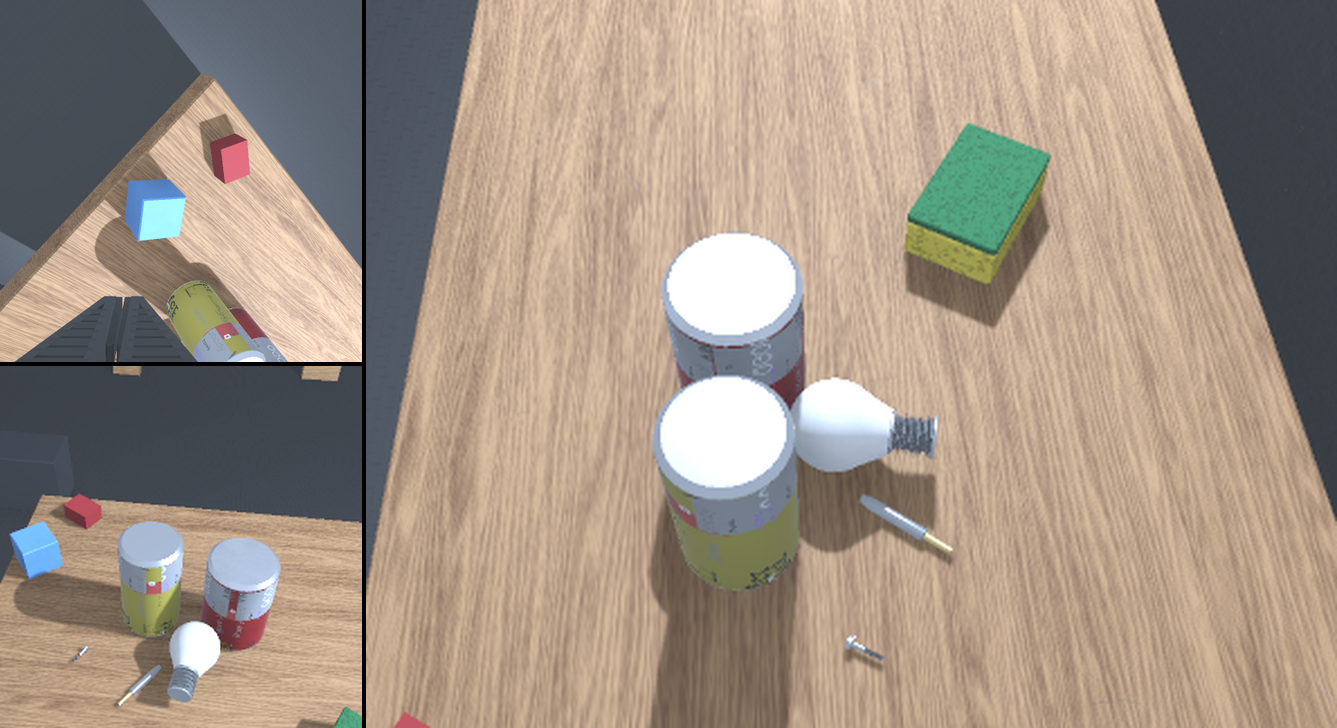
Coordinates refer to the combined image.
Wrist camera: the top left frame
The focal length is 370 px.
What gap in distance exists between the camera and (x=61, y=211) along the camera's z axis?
1260mm

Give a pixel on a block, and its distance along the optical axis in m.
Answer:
[230, 157], 0.390 m

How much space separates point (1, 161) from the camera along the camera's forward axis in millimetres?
1110

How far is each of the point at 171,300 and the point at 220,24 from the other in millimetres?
1030

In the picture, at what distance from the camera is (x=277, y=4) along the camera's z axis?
1.296 meters

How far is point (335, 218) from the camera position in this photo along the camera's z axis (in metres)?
1.920

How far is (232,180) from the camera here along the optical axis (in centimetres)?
40.3

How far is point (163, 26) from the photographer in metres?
1.157

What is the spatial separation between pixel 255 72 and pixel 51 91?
2.365ft

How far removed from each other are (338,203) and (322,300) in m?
1.380

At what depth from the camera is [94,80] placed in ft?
3.717

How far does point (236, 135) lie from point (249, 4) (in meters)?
1.019

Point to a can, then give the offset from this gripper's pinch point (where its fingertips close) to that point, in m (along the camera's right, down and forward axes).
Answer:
(209, 325), offset (0.049, 0.116, 0.286)

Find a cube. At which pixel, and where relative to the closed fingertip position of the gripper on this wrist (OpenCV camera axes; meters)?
(154, 209), offset (-0.007, -0.014, 0.229)

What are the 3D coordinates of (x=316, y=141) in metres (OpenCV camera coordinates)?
(0.588, -0.171, 1.643)

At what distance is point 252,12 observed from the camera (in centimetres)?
126.6

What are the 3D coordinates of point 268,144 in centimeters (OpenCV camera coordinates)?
(35.2, -14.8, 153.2)
